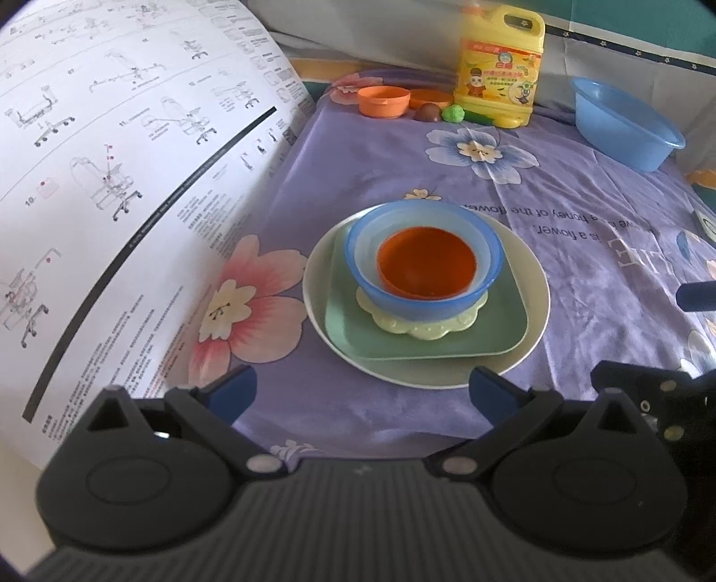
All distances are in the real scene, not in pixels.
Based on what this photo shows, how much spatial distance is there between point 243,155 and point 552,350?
0.42m

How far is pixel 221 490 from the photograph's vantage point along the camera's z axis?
0.05 metres

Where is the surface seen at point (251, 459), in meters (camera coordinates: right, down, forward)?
(-0.023, 0.037, 0.061)

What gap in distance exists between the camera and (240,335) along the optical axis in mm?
247

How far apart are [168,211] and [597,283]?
1.399ft

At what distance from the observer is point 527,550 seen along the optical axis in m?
0.04

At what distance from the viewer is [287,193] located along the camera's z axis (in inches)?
14.31

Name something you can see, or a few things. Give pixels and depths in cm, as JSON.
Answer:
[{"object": "large printed instruction sheet", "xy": [112, 179], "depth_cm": 24.3}, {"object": "blue basin", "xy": [622, 123], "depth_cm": 37.8}, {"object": "orange bowl", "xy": [425, 264], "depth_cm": 22.4}, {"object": "green square plate", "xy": [501, 327], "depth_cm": 21.7}, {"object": "blue bowl", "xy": [363, 264], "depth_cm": 21.5}, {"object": "yellow scalloped dish", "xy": [430, 331], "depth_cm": 21.8}]

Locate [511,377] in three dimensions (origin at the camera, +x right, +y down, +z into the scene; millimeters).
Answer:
(101, 60, 202)

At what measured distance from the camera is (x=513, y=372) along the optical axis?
0.20 m

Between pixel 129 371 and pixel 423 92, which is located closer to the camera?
pixel 129 371

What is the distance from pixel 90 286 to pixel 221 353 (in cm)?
13.2

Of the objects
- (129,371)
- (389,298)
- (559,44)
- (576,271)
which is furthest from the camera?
(559,44)

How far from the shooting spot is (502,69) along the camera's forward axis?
1.441ft

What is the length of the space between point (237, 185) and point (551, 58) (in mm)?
693

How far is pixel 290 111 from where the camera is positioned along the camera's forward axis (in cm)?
54.5

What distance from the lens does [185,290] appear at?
28.4cm

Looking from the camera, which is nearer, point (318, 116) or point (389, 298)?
point (389, 298)
